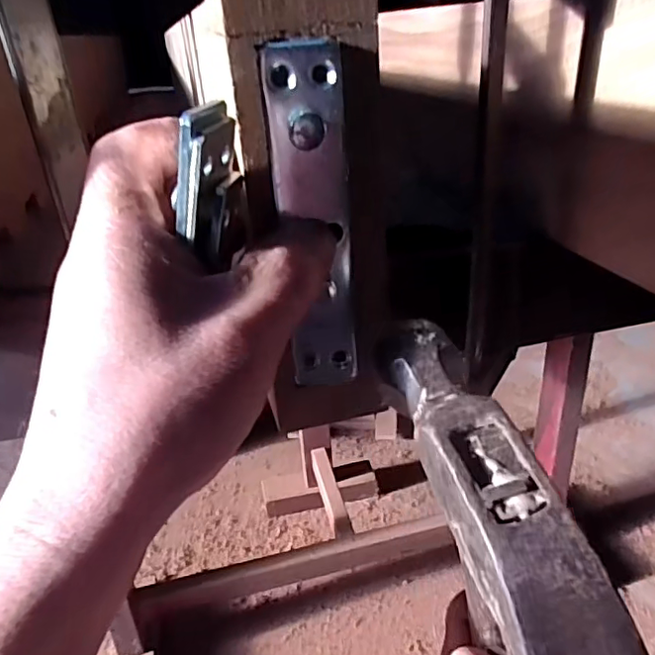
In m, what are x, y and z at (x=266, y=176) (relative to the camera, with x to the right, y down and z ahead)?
(-0.020, -0.050, 0.192)

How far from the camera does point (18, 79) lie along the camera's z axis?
28.8cm

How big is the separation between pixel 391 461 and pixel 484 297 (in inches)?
40.42

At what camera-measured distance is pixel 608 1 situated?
1.094ft

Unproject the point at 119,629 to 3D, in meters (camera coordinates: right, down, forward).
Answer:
(-0.324, 0.470, 0.898)

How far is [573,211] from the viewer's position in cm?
39.4

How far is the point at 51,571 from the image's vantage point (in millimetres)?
146

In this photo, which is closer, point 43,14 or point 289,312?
point 289,312

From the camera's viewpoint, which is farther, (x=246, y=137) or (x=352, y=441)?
(x=352, y=441)

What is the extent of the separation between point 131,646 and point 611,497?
957mm

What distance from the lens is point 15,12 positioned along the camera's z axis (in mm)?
278

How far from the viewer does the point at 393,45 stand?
0.60 meters

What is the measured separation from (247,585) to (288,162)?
104.7 cm

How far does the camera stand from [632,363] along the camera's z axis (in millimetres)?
1599

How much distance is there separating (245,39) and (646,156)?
25.5 cm

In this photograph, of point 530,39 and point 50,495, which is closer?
point 50,495

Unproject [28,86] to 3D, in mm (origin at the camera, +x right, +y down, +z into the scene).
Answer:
(-150, -121, 290)

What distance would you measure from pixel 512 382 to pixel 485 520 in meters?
1.60

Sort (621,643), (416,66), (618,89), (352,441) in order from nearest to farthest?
(621,643), (618,89), (416,66), (352,441)

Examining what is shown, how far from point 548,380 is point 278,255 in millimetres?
854

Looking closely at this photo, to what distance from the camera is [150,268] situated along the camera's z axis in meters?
0.16

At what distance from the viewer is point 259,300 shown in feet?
0.56

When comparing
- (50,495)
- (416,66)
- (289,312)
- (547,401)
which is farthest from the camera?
(547,401)
